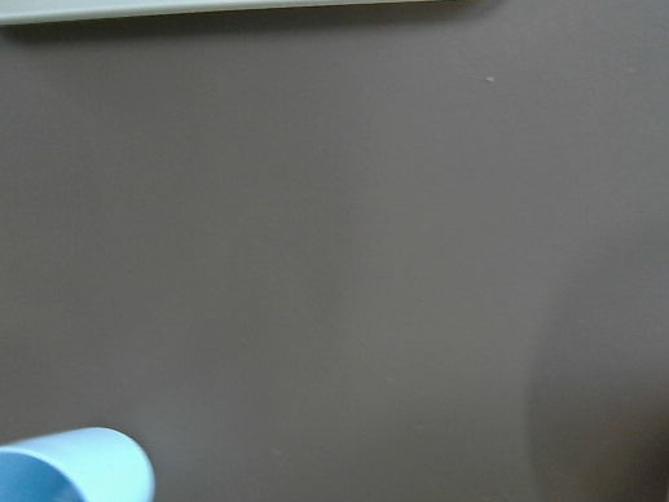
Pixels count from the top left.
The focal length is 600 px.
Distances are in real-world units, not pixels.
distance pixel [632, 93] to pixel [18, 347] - 33.7 cm.
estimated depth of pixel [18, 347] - 30.4 cm.
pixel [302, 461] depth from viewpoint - 29.5 cm.
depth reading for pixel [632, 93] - 30.3 cm.
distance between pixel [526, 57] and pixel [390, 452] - 21.0 cm.
